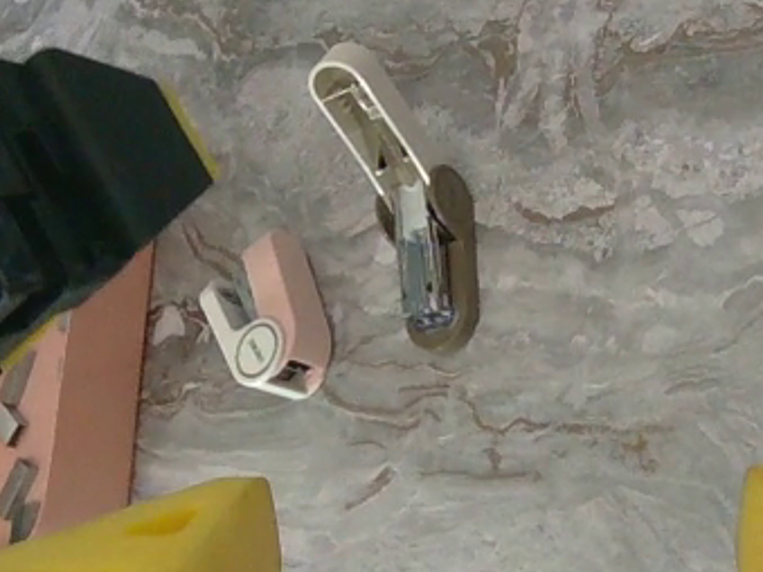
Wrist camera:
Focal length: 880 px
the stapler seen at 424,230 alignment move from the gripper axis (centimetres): left: 2.7, then down: 7.9
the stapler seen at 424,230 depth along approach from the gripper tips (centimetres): 20.9
